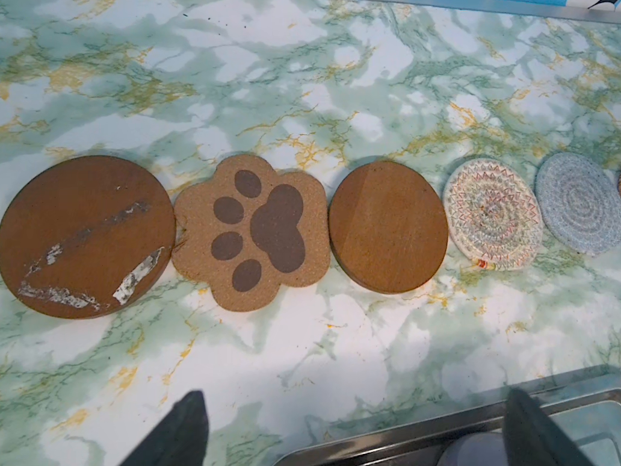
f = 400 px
**Question:** How far do I shift left or right to line up with the grey-blue coaster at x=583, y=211? In centimeters, please.
**Answer:** right 24.4

**Question:** distance from camera to the grey-blue coaster? In centimeters, please.
**Answer:** 42.0

**Question:** How far are the tips of the gripper jaws from the brown disc at x=85, y=238? In centimeters, please.
**Answer:** 27.0

